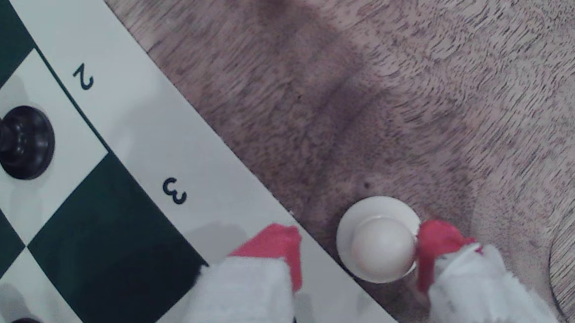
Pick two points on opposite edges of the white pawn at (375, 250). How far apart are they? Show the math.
Physical size ≈ 1.9 cm
Edges: (371, 282), (382, 196)
Size in pixels = sqrt((382 - 371)^2 + (282 - 196)^2) = 87 px
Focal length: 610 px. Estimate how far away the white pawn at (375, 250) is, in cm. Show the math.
Distance = focal length * physical size / size in pixels = 610 * 1.9 / 87 = 13.3 cm
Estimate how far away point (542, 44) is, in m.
0.136
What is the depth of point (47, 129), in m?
0.131
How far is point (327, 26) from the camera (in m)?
0.137
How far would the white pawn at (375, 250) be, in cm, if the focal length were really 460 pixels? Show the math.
Distance = focal length * physical size / size in pixels = 460 * 1.9 / 87 = 10.0 cm
